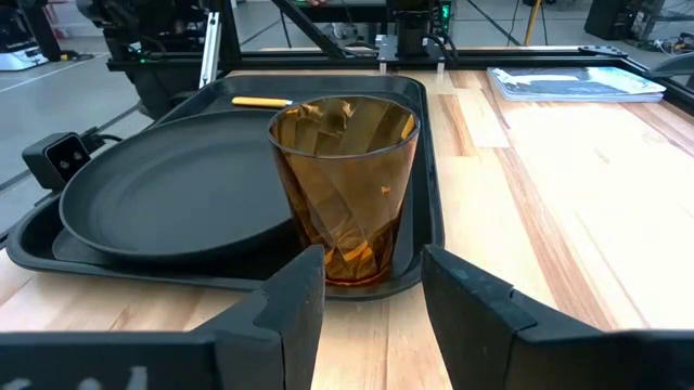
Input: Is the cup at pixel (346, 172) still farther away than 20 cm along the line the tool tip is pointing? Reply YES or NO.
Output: NO
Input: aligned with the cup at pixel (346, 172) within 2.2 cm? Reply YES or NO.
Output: YES
